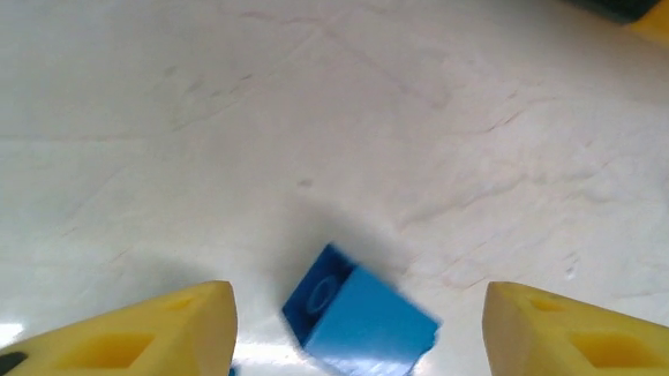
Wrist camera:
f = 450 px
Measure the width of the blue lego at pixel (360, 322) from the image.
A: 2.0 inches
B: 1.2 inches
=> B
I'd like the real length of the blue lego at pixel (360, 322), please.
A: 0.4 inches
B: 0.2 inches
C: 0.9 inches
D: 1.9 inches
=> D
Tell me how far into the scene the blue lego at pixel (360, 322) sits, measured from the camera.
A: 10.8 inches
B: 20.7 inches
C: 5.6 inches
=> C
